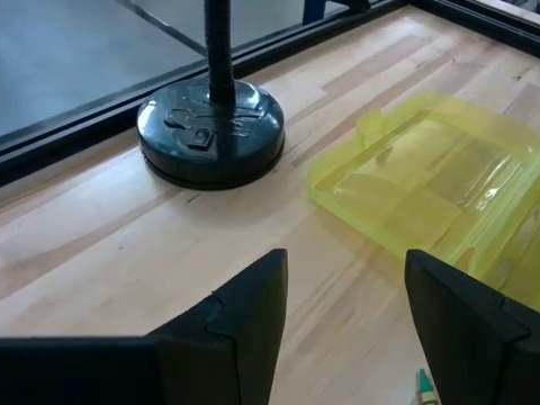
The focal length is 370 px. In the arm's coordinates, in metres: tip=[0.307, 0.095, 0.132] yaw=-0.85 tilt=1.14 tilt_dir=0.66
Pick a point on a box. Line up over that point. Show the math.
Box: at (464, 192)
Spot straight below the gripper: below the picture
Error right in the picture ≈ 0.138 m
Error up in the picture ≈ 0.180 m
Picture right, in the arm's axes = (cos(yaw), sin(yaw)) = (cos(-0.85), sin(-0.85)) = (0.660, -0.751)
Picture up, in the arm's axes = (-sin(yaw), cos(yaw)) = (0.751, 0.660)
Move = error right × picture right + error up × picture up = 0.138 × (0.660, -0.751) + 0.180 × (0.751, 0.660) = (0.226, 0.015) m
New position = tip + move = (0.307, 0.095) + (0.226, 0.015) = (0.533, 0.110) m
Distance to move = √(0.226² + 0.015²) = 0.226 m
Lined up before the move (within 0.02 m)? 0.226 ≥ 0.02, so no
